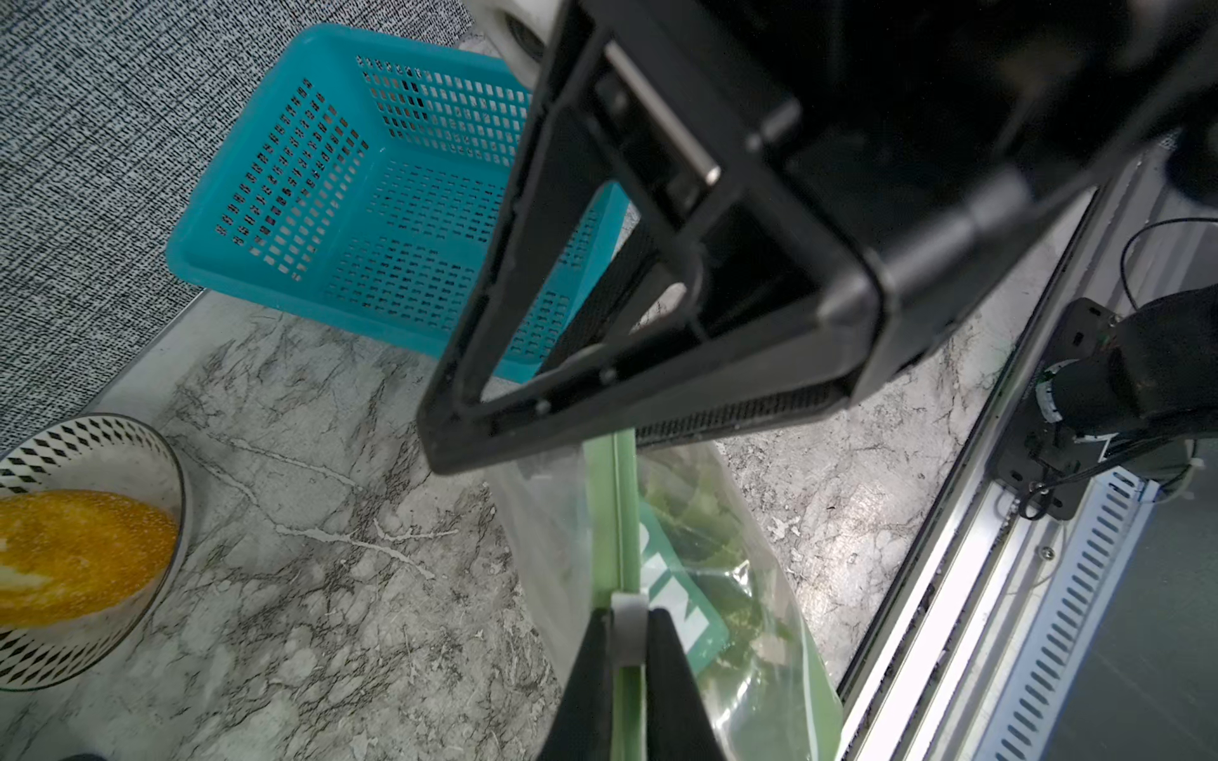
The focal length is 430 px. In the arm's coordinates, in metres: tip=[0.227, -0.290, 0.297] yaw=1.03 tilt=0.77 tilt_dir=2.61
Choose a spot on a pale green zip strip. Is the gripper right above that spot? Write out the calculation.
Pale green zip strip: at (616, 513)
Where the gripper would land: (621, 627)
Error right in the picture: about -0.001 m
Error up in the picture: about 0.023 m
Picture right, in the arm's axes = (cos(yaw), sin(yaw)) = (cos(1.03), sin(1.03)) = (0.515, 0.857)
Picture up, in the arm's axes = (-sin(yaw), cos(yaw)) = (-0.857, 0.515)
Move = error right * picture right + error up * picture up = -0.001 * (0.515, 0.857) + 0.023 * (-0.857, 0.515) = (-0.020, 0.011) m
Goal = tip + move = (0.227, -0.290) + (-0.020, 0.011) = (0.207, -0.279) m
Length of the move = sqrt((-0.020)^2 + 0.011^2) = 0.023 m
Lined up (within 0.02 m)? 0.023 >= 0.02, so no
